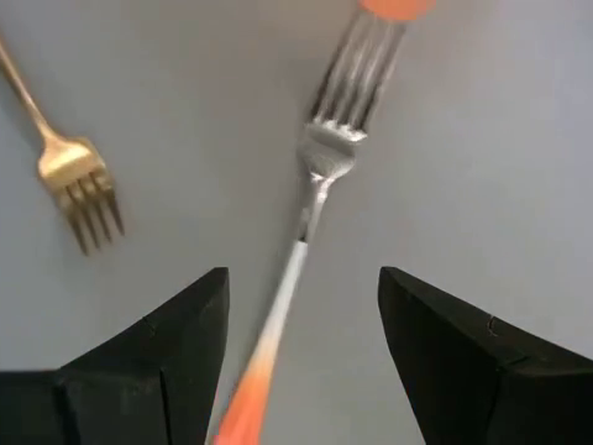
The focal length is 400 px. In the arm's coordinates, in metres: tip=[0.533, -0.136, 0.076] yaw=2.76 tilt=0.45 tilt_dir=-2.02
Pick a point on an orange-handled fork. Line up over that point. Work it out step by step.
Orange-handled fork: pixel (308, 211)
Where the gripper would land: (295, 273)
Offset right in the image ~ 0.005 m
Offset up in the image ~ 0.027 m
Image right, in the arm's axes = (cos(yaw), sin(yaw)) = (cos(2.76), sin(2.76)) = (-0.928, 0.372)
Image up, in the arm's axes = (-sin(yaw), cos(yaw)) = (-0.372, -0.928)
Move = offset right * image right + offset up * image up = 0.005 * (-0.928, 0.372) + 0.027 * (-0.372, -0.928) = (-0.015, -0.023) m
Target = tip + move = (0.533, -0.136) + (-0.015, -0.023) = (0.518, -0.159) m
Length of the move = sqrt((-0.015)**2 + (-0.023)**2) = 0.027 m
Lined up already (within 0.02 m)? 0.027 >= 0.02, so no
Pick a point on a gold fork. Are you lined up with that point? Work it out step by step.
Gold fork: pixel (68, 161)
Where the gripper would land: (295, 273)
Offset right in the image ~ -0.095 m
Offset up in the image ~ 0.047 m
Image right, in the arm's axes = (cos(yaw), sin(yaw)) = (cos(2.76), sin(2.76)) = (-0.928, 0.372)
Image up, in the arm's axes = (-sin(yaw), cos(yaw)) = (-0.372, -0.928)
Move = offset right * image right + offset up * image up = -0.095 * (-0.928, 0.372) + 0.047 * (-0.372, -0.928) = (0.071, -0.079) m
Target = tip + move = (0.533, -0.136) + (0.071, -0.079) = (0.604, -0.215) m
Length of the move = sqrt(0.071**2 + (-0.079)**2) = 0.106 m
Lined up (within 0.02 m)? 0.106 >= 0.02, so no
